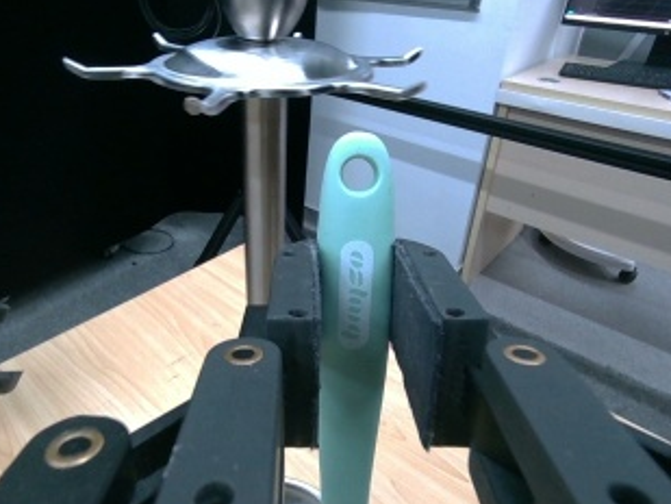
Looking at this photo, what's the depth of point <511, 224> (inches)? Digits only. 75.7
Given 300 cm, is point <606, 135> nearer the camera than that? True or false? True.
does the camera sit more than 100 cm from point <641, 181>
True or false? True.
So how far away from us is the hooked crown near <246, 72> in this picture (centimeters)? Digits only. 15.4
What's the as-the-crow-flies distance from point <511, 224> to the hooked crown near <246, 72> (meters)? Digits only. 1.914
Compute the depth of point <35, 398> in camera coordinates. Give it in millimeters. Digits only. 508
